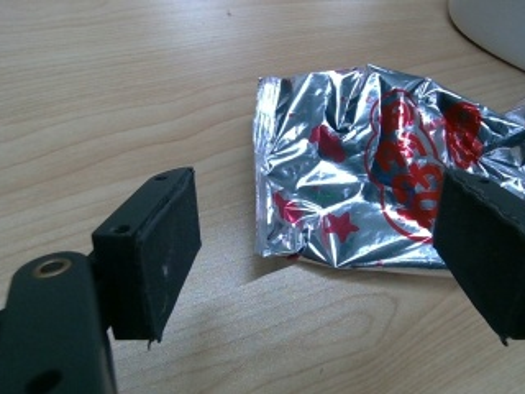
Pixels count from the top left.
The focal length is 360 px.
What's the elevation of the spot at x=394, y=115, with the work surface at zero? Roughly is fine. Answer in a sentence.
It's 0.03 m up.
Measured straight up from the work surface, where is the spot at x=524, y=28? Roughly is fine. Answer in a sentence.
It's 0.03 m up.
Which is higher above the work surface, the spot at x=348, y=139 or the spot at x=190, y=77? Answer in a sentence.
The spot at x=348, y=139 is higher.
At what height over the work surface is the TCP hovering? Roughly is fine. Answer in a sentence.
The drop is 0.06 m.
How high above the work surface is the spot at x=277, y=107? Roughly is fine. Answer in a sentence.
Its height is 0.02 m.
